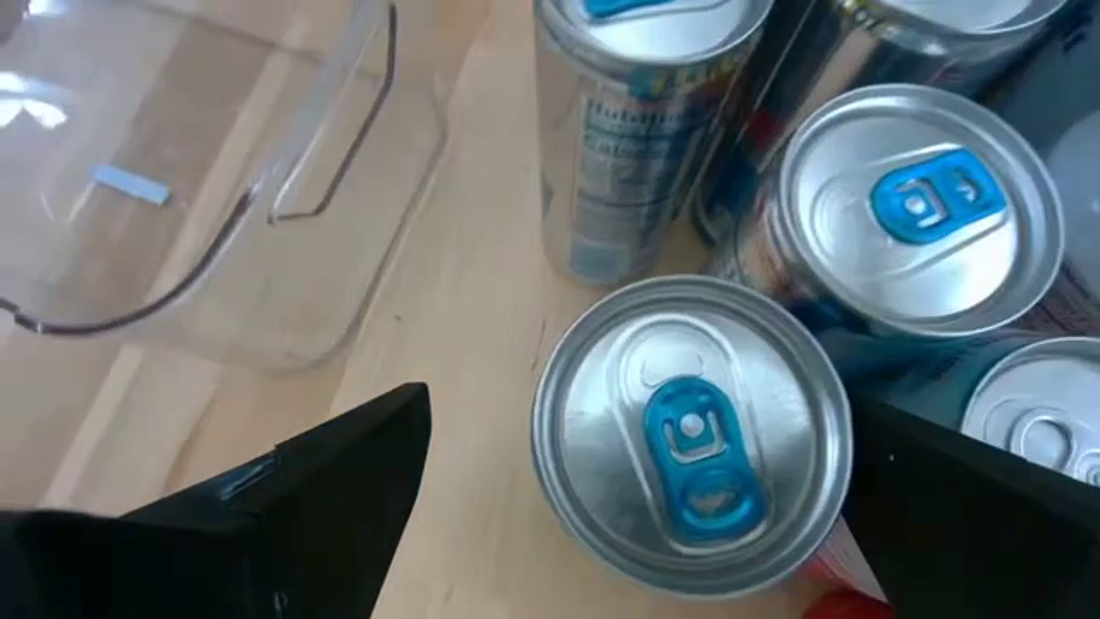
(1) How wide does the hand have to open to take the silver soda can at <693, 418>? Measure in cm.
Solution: ~5.0 cm
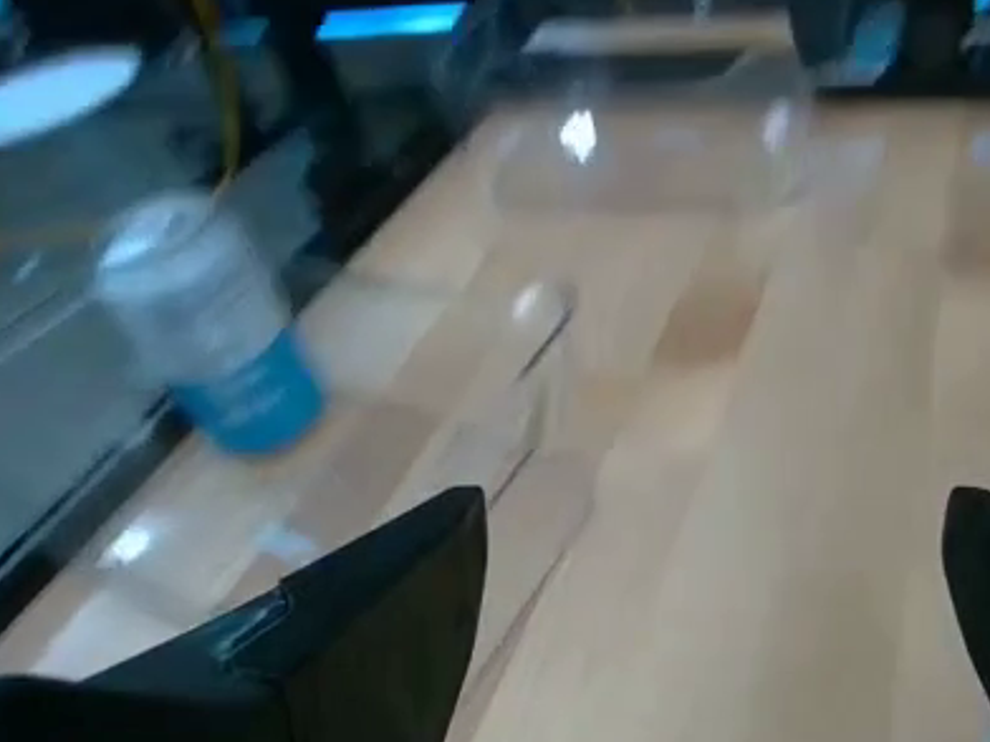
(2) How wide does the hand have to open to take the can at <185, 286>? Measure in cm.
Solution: ~7.0 cm
